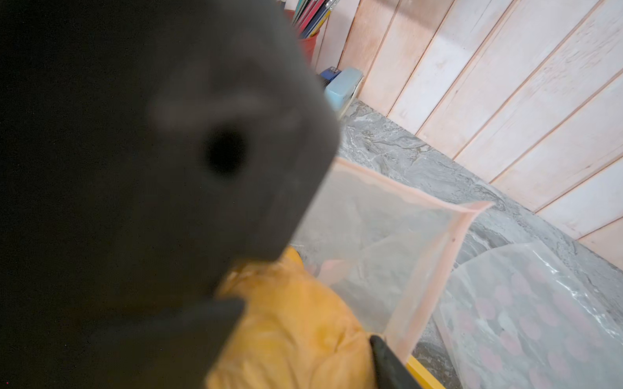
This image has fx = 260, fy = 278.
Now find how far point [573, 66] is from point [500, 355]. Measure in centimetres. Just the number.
35
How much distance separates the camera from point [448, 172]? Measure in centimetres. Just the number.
49
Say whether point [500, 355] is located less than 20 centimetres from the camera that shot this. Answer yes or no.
no
